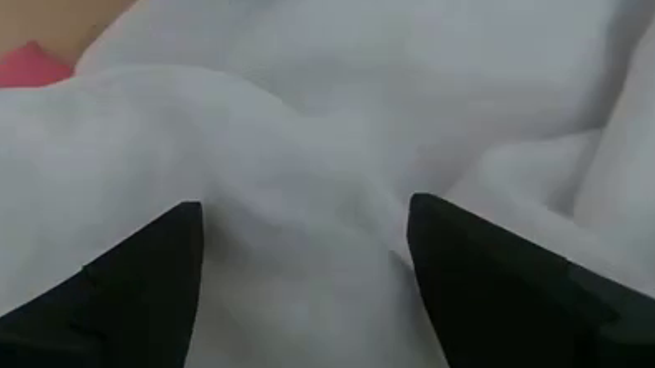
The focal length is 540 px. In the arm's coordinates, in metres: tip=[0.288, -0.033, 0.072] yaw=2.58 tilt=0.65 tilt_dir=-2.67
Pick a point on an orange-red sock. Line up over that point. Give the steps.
Orange-red sock: pixel (24, 72)
Where the gripper would land: (285, 225)
Error right in the image ≈ -0.061 m
Error up in the image ≈ 0.049 m
Image right, in the arm's axes = (cos(yaw), sin(yaw)) = (cos(2.58), sin(2.58)) = (-0.846, 0.533)
Image up, in the arm's axes = (-sin(yaw), cos(yaw)) = (-0.533, -0.846)
Move = error right × image right + error up × image up = -0.061 × (-0.846, 0.533) + 0.049 × (-0.533, -0.846) = (0.025, -0.074) m
New position = tip + move = (0.288, -0.033) + (0.025, -0.074) = (0.313, -0.107) m
Length of the move = √(0.025² + (-0.074)²) = 0.078 m
Lined up before moving (within 0.02 m)? 0.078 ≥ 0.02, so no
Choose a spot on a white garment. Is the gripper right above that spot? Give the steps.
White garment: pixel (304, 274)
Where the gripper would land: (285, 225)
Error right in the image ≈ 0.006 m
Error up in the image ≈ -0.011 m
Image right, in the arm's axes = (cos(yaw), sin(yaw)) = (cos(2.58), sin(2.58)) = (-0.846, 0.533)
Image up, in the arm's axes = (-sin(yaw), cos(yaw)) = (-0.533, -0.846)
Move = error right × image right + error up × image up = 0.006 × (-0.846, 0.533) + (-0.011) × (-0.533, -0.846) = (0.001, 0.013) m
New position = tip + move = (0.288, -0.033) + (0.001, 0.013) = (0.289, -0.020) m
Length of the move = √(0.001² + 0.013²) = 0.013 m
Lined up (within 0.02 m)? 0.013 < 0.02, so yes
